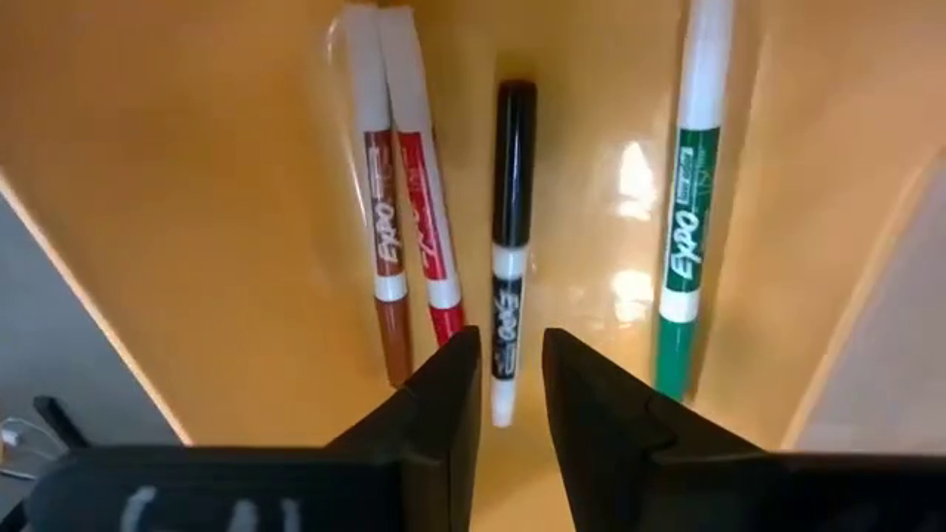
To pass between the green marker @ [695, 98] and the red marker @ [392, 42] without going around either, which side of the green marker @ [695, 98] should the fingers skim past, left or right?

Left

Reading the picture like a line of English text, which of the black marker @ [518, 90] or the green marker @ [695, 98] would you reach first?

The black marker

